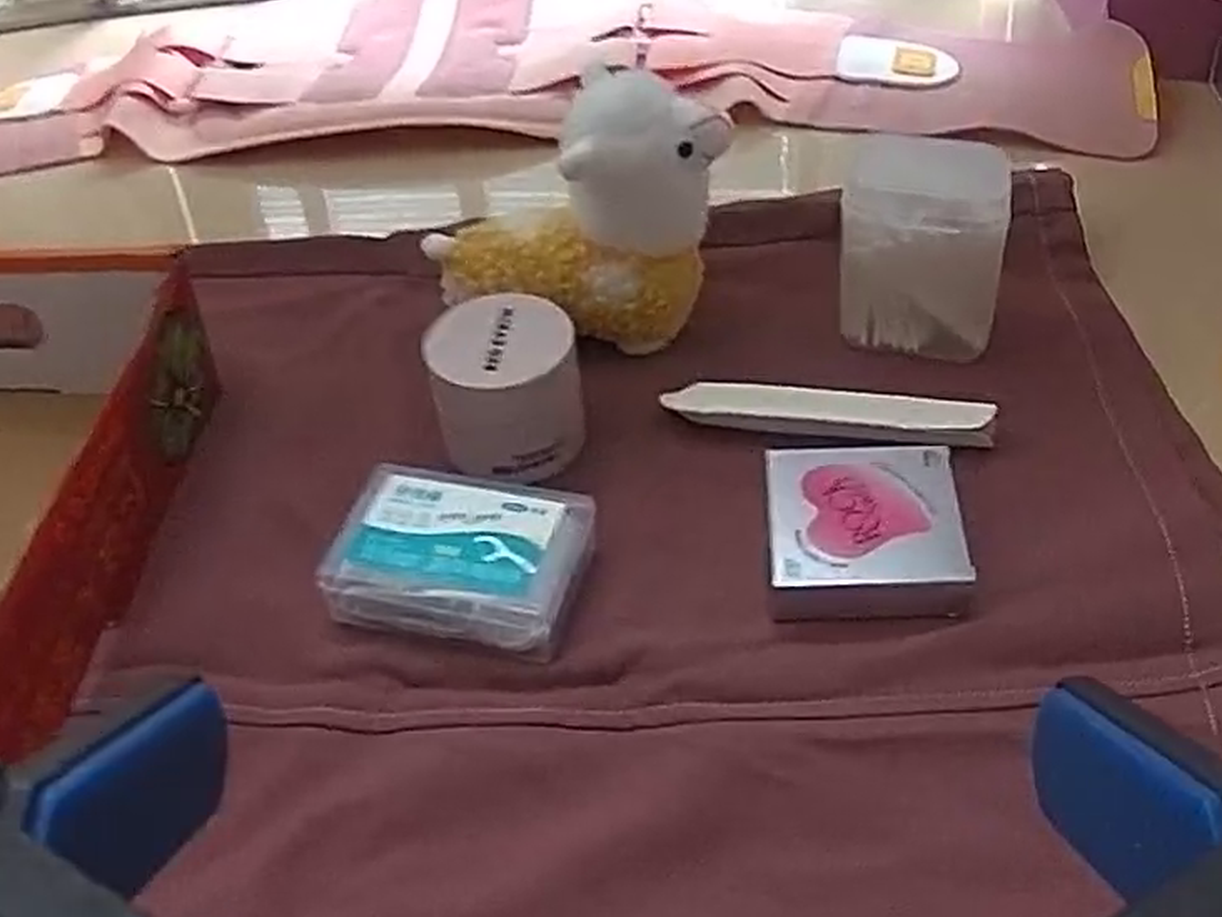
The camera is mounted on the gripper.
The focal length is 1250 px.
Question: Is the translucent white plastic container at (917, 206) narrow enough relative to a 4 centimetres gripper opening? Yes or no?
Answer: no

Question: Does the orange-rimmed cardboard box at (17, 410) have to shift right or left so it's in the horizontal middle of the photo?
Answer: right

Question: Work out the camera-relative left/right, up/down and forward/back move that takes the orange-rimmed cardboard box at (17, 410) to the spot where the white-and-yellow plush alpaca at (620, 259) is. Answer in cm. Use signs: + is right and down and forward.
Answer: [26.9, -5.9, -2.1]

